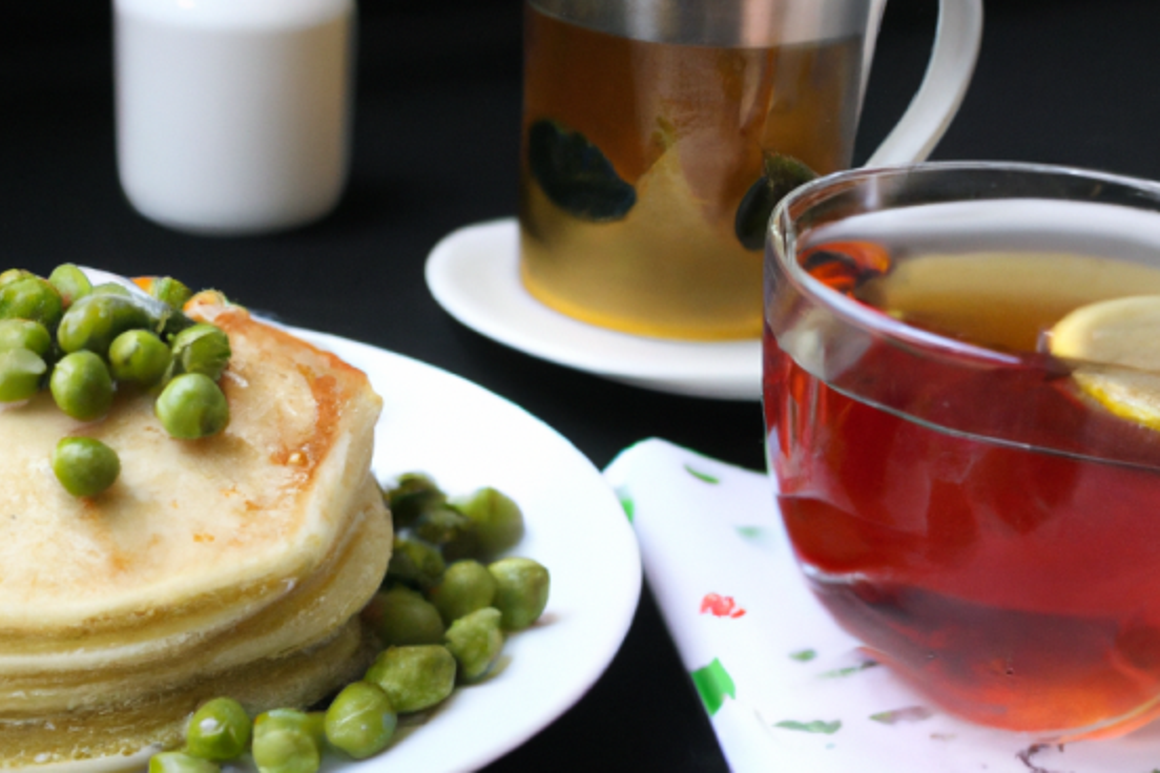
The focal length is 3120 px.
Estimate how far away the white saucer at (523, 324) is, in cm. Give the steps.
Opposite edges: (438, 243), (757, 400)
True size ≈ 7.0 cm
Apparent size = sqrt((757 - 438)^2 + (400 - 243)^2) = 356 px
Depth = focal length * true size / apparent size = 3120 * 7.0 / 356 = 61.3 cm
